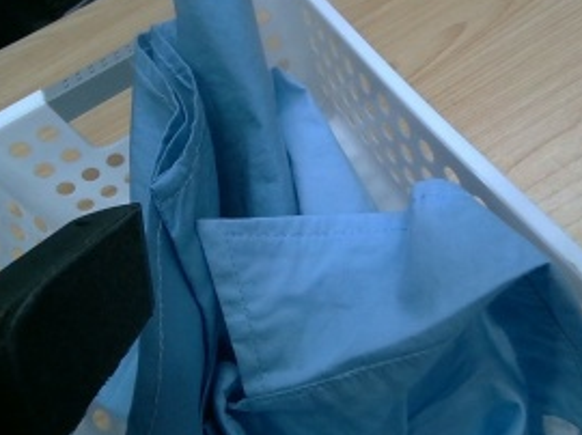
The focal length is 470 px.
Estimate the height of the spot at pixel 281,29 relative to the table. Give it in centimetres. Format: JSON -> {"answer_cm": 5.1}
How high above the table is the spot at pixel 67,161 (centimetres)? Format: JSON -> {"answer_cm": 4.4}
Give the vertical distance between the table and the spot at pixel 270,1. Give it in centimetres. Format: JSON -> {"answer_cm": 6.6}
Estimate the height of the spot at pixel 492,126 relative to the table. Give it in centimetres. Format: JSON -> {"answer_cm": 0.0}
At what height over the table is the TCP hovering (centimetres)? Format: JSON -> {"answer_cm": 9.2}
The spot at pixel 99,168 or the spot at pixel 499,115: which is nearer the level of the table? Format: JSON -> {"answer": "spot at pixel 499,115"}
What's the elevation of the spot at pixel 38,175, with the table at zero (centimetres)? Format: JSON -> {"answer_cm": 4.6}
